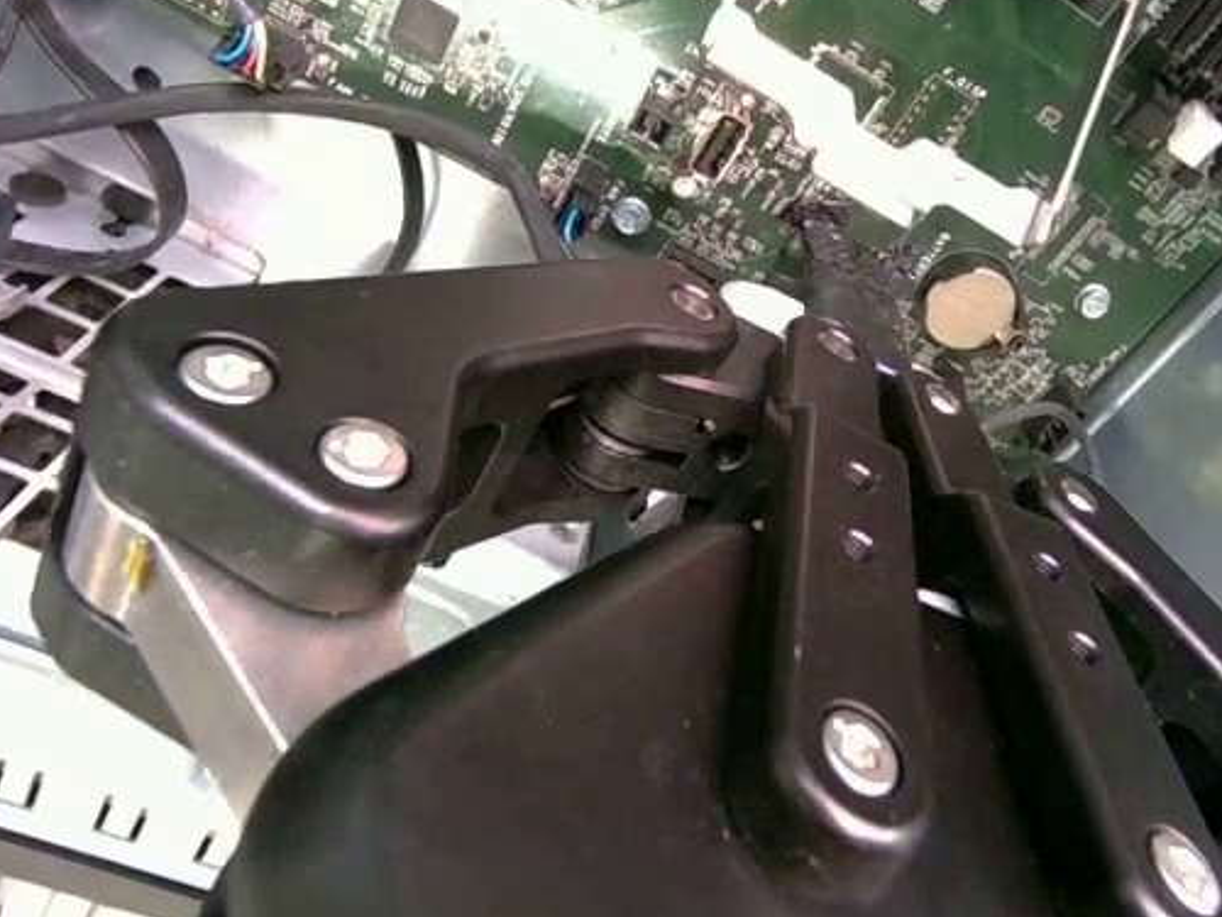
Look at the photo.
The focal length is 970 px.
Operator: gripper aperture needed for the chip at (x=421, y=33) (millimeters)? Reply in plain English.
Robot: The breadth of the chip at (x=421, y=33) is about 11mm.
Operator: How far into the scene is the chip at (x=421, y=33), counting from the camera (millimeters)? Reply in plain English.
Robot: From where the picture was taken, the chip at (x=421, y=33) is about 183mm away.
